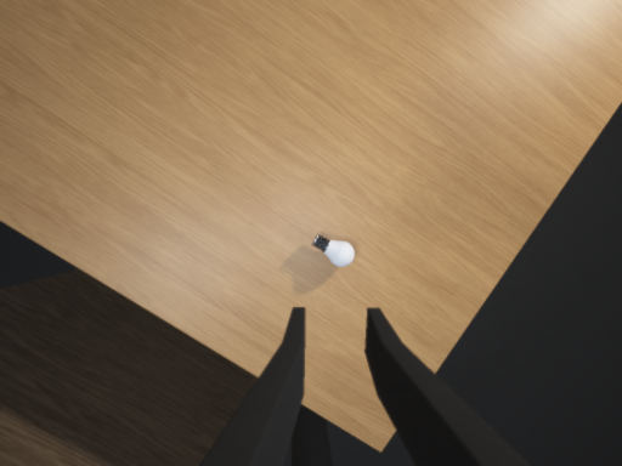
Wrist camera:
How far apart, point to point, are the bulb @ <334, 250> and the spot at <361, 68>?
Approx. 21.8 centimeters.
Depth to the bulb @ <334, 250>, please.
Approx. 33.8 centimeters.
Need to know if the spot at <108, 80> is further from the camera than the spot at <79, 313>.
Nope.
What distance separates the spot at <328, 128> from the camera?
Approx. 35.6 centimeters.
Find the distance between the spot at <383, 84> and the camera.
Approx. 35.6 centimeters.
Please report the distance between the lens and the spot at <327, 195>.
Approx. 36.0 centimeters.
